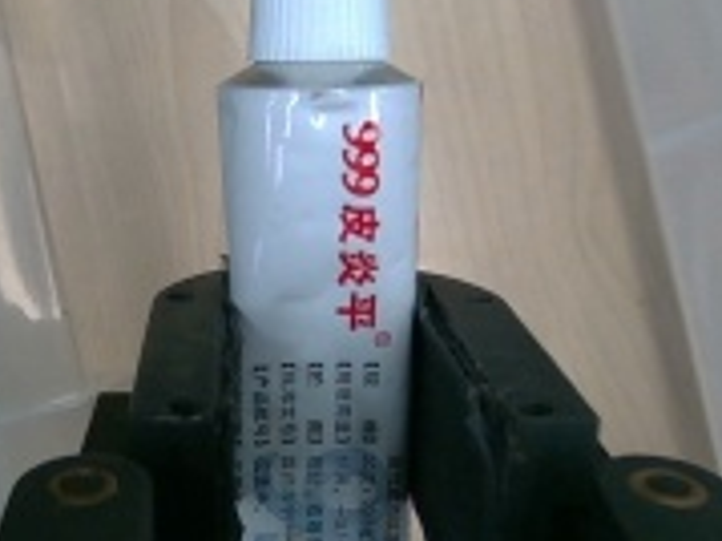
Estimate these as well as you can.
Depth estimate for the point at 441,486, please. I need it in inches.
3.5 in or so.

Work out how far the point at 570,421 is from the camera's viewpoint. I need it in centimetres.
It's roughly 7.6 cm from the lens.

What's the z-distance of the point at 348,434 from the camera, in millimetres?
That's 94 mm.

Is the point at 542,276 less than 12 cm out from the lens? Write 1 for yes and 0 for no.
0

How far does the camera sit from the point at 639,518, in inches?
Its depth is about 2.8 in.

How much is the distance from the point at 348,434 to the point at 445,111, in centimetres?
Roughly 17.7 cm in a straight line.

